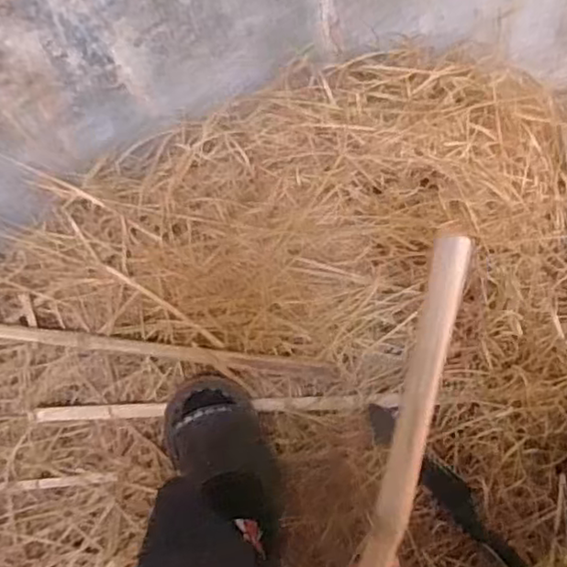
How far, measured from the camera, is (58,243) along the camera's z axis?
0.98 meters

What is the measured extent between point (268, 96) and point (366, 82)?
133 millimetres

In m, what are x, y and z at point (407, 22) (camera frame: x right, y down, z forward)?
(0.181, -0.356, 0.940)

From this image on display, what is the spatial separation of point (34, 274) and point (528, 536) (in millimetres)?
772

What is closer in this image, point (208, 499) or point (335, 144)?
point (208, 499)

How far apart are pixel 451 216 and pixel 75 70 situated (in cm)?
49.3

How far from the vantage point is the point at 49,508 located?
3.029ft

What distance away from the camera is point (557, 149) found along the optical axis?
0.94m

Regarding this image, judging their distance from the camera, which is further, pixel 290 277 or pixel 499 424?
pixel 290 277

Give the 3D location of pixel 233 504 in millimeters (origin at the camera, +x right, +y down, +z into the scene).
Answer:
(-63, 289, 826)

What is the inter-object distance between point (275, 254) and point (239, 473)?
0.991 feet

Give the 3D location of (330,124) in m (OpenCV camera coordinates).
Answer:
(0.071, -0.206, 0.900)

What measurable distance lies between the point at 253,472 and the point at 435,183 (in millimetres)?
468

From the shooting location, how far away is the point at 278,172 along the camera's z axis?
3.018ft

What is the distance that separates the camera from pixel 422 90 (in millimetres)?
915

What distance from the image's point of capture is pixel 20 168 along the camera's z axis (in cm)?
92.8

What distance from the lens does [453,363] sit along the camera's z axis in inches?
35.03

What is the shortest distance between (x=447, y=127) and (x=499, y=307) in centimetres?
25.8

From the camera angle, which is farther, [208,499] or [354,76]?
[354,76]

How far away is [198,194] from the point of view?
0.95 meters

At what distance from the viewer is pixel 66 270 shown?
98.7cm
